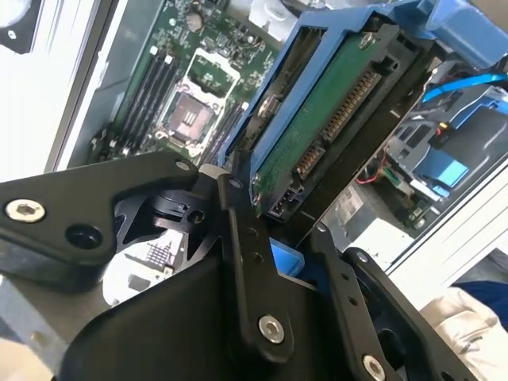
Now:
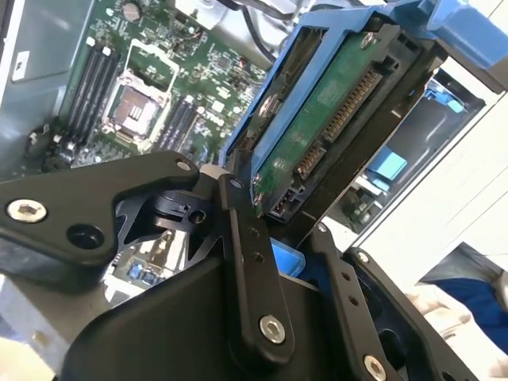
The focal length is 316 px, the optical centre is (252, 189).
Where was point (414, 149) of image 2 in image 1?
[473, 157]
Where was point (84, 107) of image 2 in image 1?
[140, 113]
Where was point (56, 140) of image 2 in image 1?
[112, 145]
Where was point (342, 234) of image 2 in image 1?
[398, 239]
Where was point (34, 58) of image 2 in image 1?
[110, 68]
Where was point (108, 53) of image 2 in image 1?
[169, 61]
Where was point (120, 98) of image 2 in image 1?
[176, 105]
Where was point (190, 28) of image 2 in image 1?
[250, 38]
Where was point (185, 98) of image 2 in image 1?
[240, 105]
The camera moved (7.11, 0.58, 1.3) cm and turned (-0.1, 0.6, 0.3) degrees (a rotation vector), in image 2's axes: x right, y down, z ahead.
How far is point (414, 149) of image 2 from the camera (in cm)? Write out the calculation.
Match in image 1: (473, 157)
Lens distortion: small
With the camera's turn undone = (473, 157) rotated by (0.1, -0.6, -0.3) degrees = (468, 156)
Shift in x = 468 - 414 = 54 px
Pixels from centre = 468 - 252 = 216 px
Depth = (focal length * move right - pixels from centre * move ahead) / shift = (316 * 7.11 - 216 * 1.3) / 54 = (2246.76 - 280.8) / 54 = 1965.96 / 54 = 36.4 cm
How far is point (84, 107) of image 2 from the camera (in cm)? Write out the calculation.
Match in image 1: (140, 113)
Lens distortion: small
With the camera's turn undone = (140, 113) rotated by (0.1, -0.6, -0.3) degrees = (136, 113)
Shift in x = 136 - 84 = 52 px
Pixels from centre = 136 - 252 = -116 px
Depth = (focal length * move right - pixels from centre * move ahead) / shift = (316 * 7.11 - (-116) * 1.3) / 52 = (2246.76 - (-150.8)) / 52 = 2397.56 / 52 = 46.1 cm
